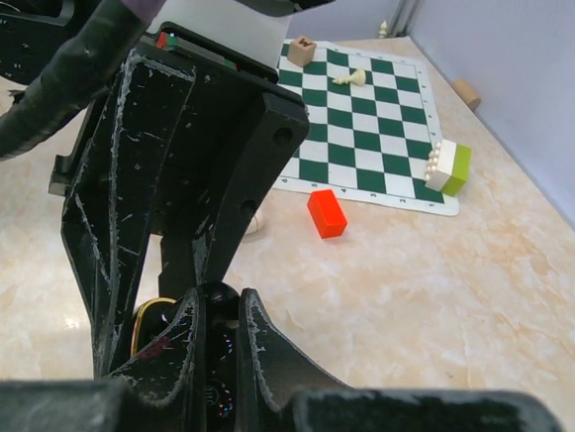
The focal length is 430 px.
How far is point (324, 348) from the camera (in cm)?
41.2
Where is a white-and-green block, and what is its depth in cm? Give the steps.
Pixel: (449, 158)
Edges: (443, 192), (453, 141)
Apparent span = sqrt((453 - 443)^2 + (192 - 141)^2) = 52 px
True span ≈ 6.9 cm
Depth = focal length * true span / apparent span = 430 * 6.9 / 52 = 57.1 cm
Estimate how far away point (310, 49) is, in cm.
65.0
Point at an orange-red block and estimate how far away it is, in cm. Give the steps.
Pixel: (324, 207)
Edges: (316, 191), (337, 236)
Apparent span = sqrt((337 - 316)^2 + (236 - 191)^2) = 50 px
True span ≈ 5.6 cm
Depth = focal length * true span / apparent span = 430 * 5.6 / 50 = 48.2 cm
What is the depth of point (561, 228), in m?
0.535
